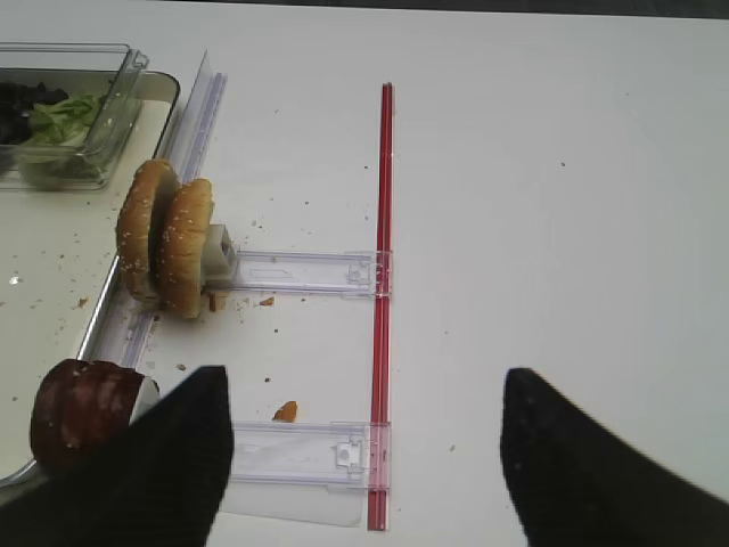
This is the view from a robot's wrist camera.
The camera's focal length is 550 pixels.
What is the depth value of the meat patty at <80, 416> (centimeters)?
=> Its depth is about 28.0cm.
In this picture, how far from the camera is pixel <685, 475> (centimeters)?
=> Maybe 33.0cm.
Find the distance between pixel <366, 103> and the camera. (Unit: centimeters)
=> 53.1cm from the camera.
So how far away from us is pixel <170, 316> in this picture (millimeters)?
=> 388mm or so.
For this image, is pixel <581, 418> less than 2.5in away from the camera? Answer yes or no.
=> no
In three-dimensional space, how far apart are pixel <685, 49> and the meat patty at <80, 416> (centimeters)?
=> Straight line: 64.4cm.
